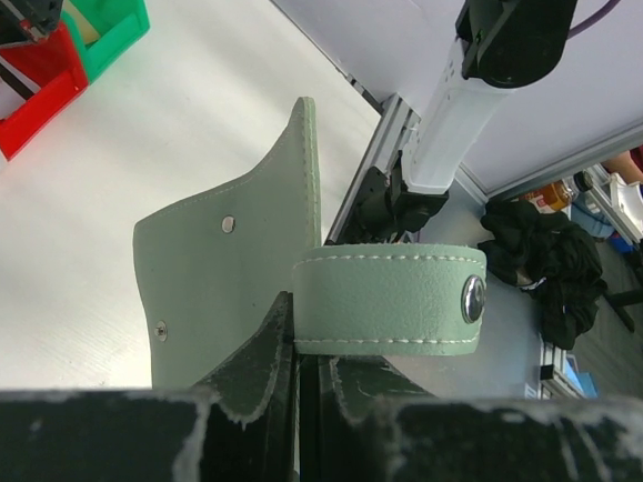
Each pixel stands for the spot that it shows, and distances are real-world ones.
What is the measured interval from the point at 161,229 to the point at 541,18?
12.31 inches

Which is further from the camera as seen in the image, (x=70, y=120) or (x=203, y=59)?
(x=203, y=59)

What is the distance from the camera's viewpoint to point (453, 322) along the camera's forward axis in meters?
0.094

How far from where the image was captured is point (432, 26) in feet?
2.569

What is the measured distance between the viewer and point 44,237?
0.435 metres

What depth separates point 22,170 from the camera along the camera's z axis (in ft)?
1.450

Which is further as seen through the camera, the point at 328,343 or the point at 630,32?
the point at 630,32

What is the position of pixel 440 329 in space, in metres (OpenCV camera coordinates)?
(0.023, 0.017, 0.093)

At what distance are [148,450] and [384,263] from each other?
0.218 feet

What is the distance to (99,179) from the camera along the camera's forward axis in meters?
0.485

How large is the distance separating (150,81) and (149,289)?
0.427m

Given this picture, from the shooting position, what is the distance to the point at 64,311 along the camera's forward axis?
426mm

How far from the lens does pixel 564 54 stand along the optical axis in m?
0.742

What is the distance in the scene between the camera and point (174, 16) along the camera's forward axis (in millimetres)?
623

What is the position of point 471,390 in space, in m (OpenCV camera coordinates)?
(0.232, 0.232, 0.747)

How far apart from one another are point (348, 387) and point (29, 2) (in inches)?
14.97

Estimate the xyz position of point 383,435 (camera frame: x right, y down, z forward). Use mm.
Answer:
(4, 13, 32)

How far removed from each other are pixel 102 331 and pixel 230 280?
32.6 centimetres

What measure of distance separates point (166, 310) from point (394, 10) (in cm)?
73.1

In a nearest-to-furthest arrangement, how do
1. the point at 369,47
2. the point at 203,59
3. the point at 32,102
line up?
1. the point at 32,102
2. the point at 203,59
3. the point at 369,47

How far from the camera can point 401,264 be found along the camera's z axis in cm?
9.2

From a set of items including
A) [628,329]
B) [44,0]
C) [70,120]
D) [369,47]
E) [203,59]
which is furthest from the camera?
[628,329]

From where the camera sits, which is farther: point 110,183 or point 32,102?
point 110,183
